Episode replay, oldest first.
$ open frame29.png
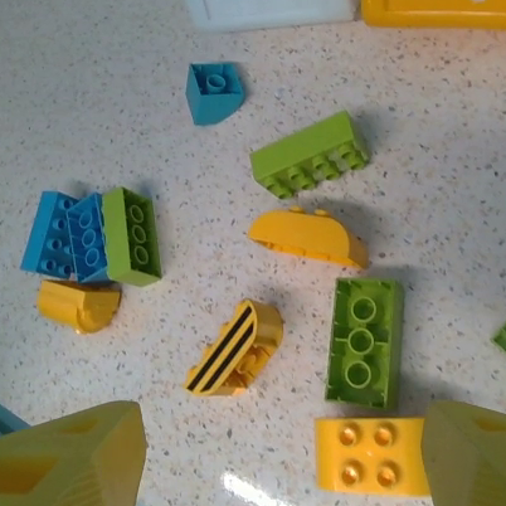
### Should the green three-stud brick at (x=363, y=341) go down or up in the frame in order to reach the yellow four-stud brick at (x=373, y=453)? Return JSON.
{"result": "down"}

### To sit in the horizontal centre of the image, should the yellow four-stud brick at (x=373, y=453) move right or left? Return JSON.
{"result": "left"}

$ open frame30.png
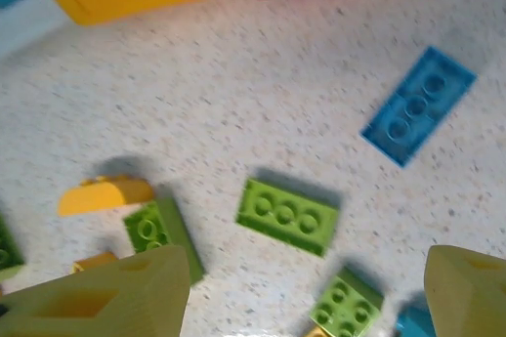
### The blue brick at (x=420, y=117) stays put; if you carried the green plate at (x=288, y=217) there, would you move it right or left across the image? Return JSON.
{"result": "right"}

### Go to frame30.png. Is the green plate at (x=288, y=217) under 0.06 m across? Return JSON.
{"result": true}

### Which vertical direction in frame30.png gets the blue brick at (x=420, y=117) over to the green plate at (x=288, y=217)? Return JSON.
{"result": "down"}

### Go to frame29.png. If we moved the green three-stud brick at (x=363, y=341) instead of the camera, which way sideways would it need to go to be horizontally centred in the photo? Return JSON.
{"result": "left"}

